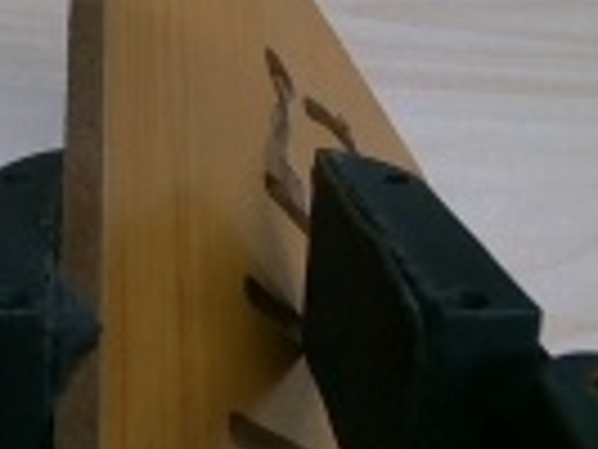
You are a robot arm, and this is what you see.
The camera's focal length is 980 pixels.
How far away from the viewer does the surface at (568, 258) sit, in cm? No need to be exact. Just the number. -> 23
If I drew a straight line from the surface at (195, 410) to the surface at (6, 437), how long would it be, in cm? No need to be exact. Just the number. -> 2
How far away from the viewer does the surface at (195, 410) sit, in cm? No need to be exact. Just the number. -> 9
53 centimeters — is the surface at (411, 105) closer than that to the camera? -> yes
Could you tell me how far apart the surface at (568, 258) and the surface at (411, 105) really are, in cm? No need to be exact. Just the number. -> 5
